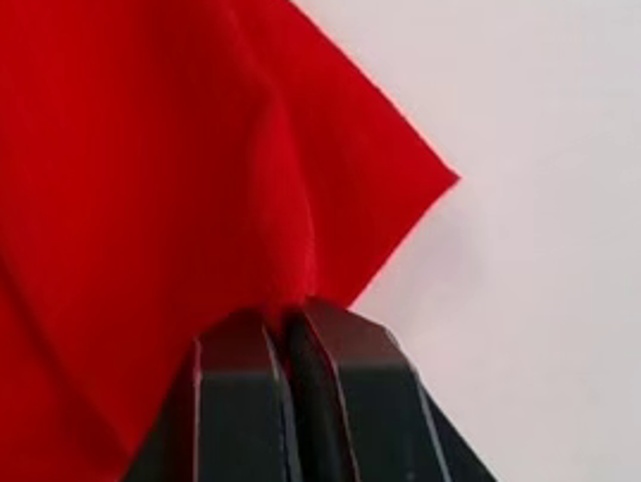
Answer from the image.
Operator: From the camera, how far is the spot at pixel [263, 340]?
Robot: Looks like 8.3 cm.
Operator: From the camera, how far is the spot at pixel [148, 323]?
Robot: Looks like 11.2 cm.
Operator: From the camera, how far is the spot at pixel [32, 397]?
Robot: Looks like 10.9 cm.
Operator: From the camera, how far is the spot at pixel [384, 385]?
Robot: Looks like 7.4 cm.
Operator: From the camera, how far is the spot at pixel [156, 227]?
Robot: Looks like 11.6 cm.
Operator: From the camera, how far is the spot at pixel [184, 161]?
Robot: Looks like 11.8 cm.
